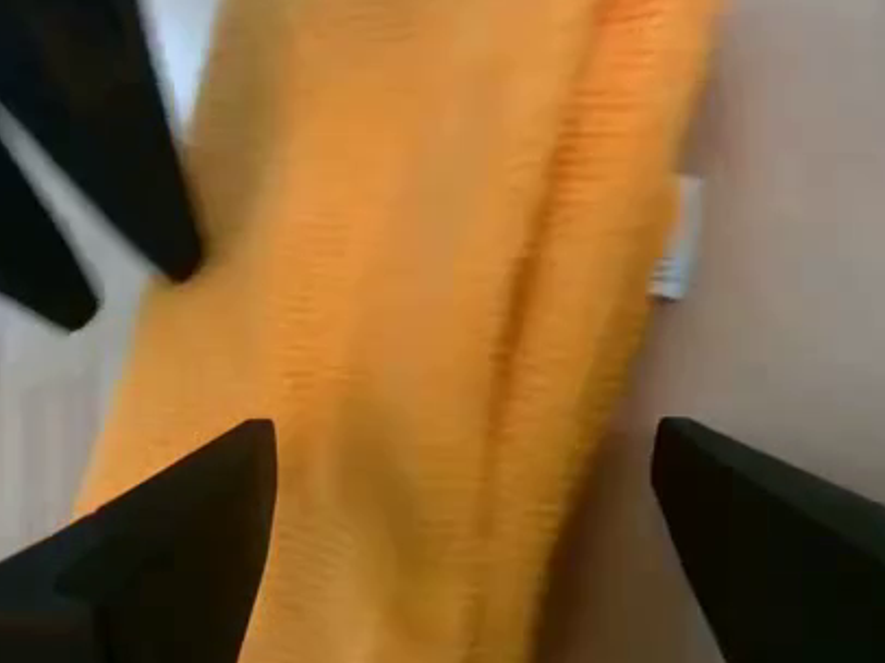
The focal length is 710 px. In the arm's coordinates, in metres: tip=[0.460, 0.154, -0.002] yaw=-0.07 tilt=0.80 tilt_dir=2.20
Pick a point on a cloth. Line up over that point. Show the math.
Cloth: pixel (441, 121)
Spot straight below the gripper: (489, 459)
Offset right in the image ≈ -0.003 m
Offset up in the image ≈ 0.053 m
Image right, in the arm's axes = (cos(yaw), sin(yaw)) = (cos(-0.07), sin(-0.07)) = (0.998, -0.070)
Image up, in the arm's axes = (-sin(yaw), cos(yaw)) = (0.070, 0.998)
Move = offset right × image right + offset up × image up = -0.003 × (0.998, -0.070) + 0.053 × (0.070, 0.998) = (0.001, 0.053) m
Target = tip + move = (0.460, 0.154) + (0.001, 0.053) = (0.461, 0.207) m
Length of the move = √(0.001² + 0.053²) = 0.053 m
Lined up to begin with (within 0.02 m)? 0.053 ≥ 0.02, so no
